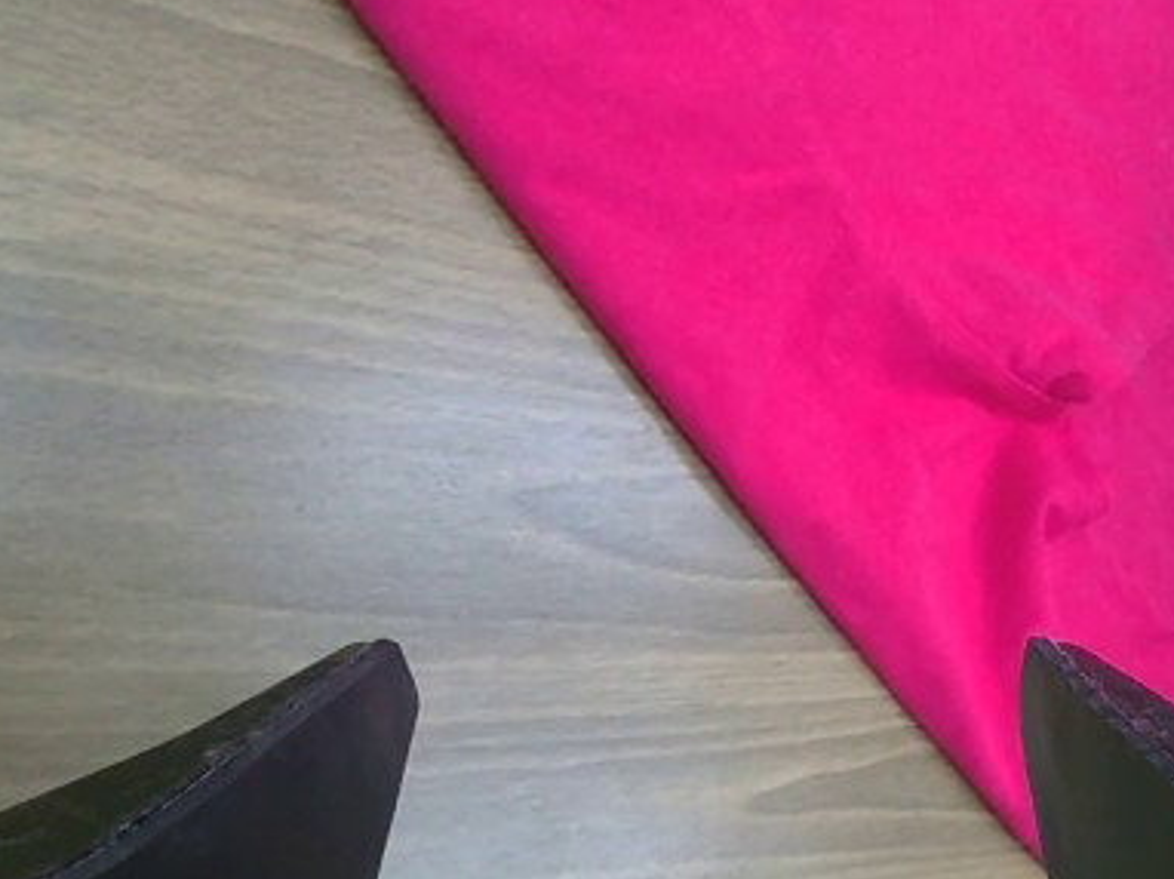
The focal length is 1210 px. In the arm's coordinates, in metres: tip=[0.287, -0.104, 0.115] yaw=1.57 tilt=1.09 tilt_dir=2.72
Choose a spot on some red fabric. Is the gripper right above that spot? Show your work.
Red fabric: at (871, 93)
Where the gripper would land: (398, 642)
Offset right in the picture ~ 0.112 m
Offset up in the picture ~ 0.132 m
Picture right, in the arm's axes = (cos(yaw), sin(yaw)) = (cos(1.57), sin(1.57)) = (0.001, 1.000)
Picture up, in the arm's axes = (-sin(yaw), cos(yaw)) = (-1.000, 0.001)
Move = offset right * picture right + offset up * picture up = 0.112 * (0.001, 1.000) + 0.132 * (-1.000, 0.001) = (-0.132, 0.112) m
Target = tip + move = (0.287, -0.104) + (-0.132, 0.112) = (0.155, 0.008) m
Length of the move = sqrt((-0.132)**2 + 0.112**2) = 0.173 m
Lined up (within 0.02 m)? 0.173 >= 0.02, so no
